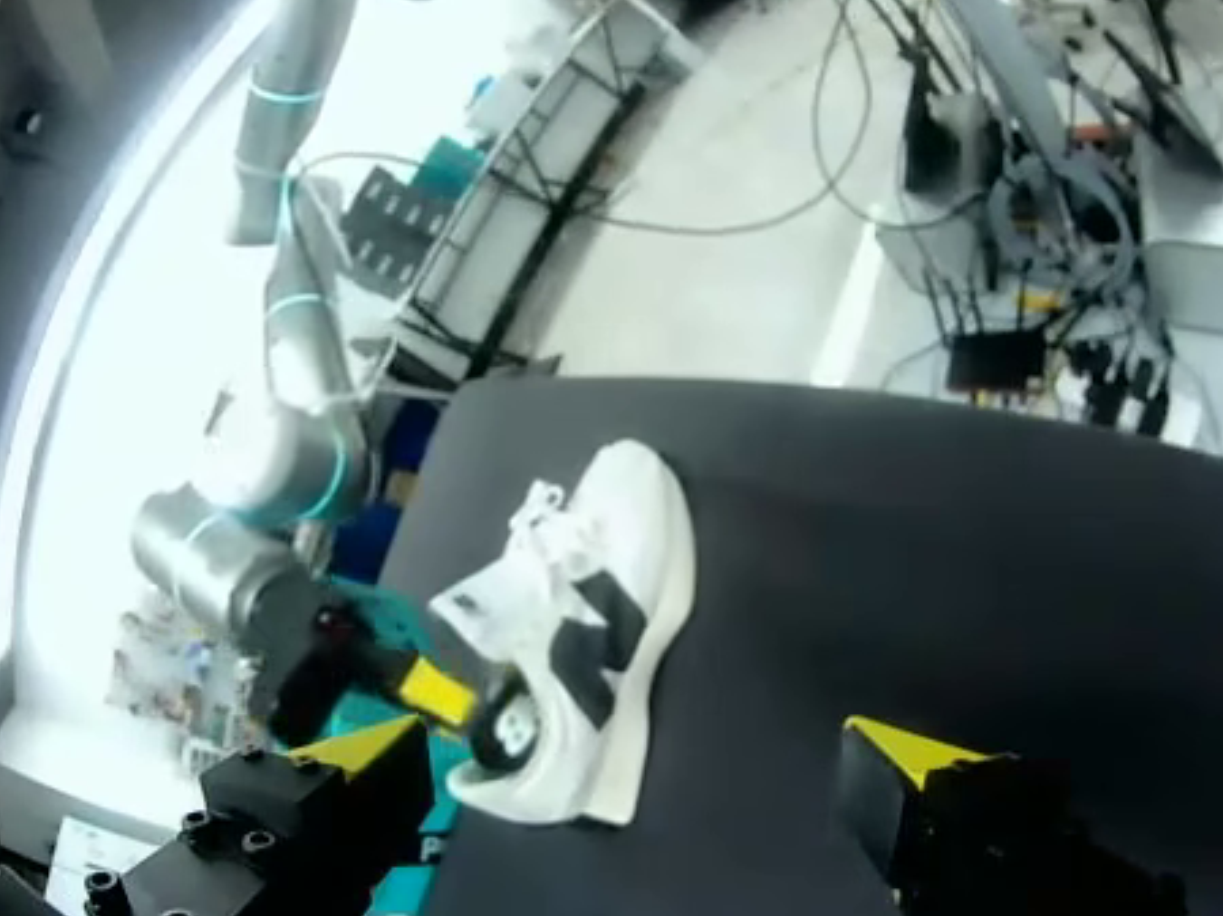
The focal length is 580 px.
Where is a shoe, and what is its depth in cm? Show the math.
Position in the image: (585, 604)
Edges: (441, 595), (661, 656)
Apparent size = √((661 − 441)² + (656 − 595)²) = 228 px
Actual size ≈ 15.0 cm
Depth = focal length × actual size / apparent size = 580 × 15.0 / 228 = 38.2 cm
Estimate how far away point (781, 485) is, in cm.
37.2
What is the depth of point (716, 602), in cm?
38.1
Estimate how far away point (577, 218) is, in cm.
321.3
